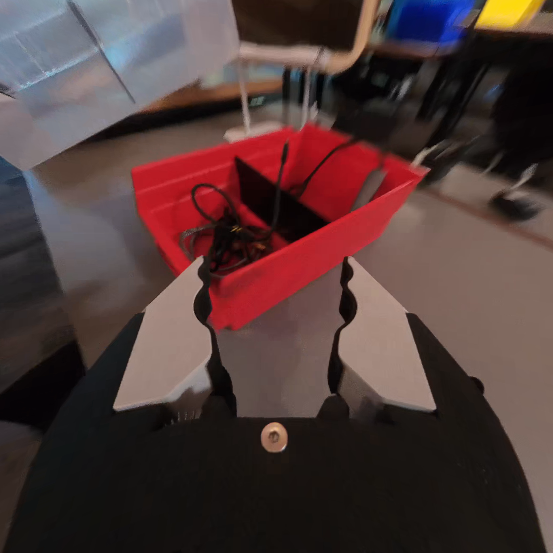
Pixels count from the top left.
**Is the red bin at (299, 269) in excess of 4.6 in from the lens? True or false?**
True.

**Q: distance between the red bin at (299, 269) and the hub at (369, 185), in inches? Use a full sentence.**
The direct distance between the red bin at (299, 269) and the hub at (369, 185) works out to 6.4 in.

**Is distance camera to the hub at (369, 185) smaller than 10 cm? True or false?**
False.

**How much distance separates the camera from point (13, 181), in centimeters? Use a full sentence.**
The range from the camera to point (13, 181) is 173.7 cm.

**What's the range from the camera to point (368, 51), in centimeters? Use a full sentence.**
Seen from the camera, point (368, 51) lies at a depth of 145.0 cm.

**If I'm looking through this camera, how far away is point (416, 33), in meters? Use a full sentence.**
Along the camera's viewing axis, point (416, 33) is 1.332 m out.

